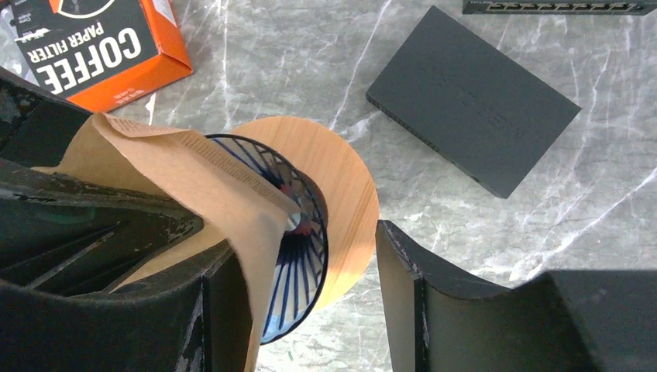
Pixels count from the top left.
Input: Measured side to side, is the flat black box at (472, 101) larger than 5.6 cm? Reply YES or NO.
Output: YES
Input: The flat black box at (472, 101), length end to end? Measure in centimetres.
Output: 15.8 cm
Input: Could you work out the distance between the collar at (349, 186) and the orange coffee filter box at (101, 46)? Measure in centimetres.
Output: 29.2 cm
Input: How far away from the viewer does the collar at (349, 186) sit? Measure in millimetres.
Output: 197 mm
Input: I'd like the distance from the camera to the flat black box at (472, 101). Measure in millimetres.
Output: 298 mm
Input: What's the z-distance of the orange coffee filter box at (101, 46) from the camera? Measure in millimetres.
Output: 317 mm
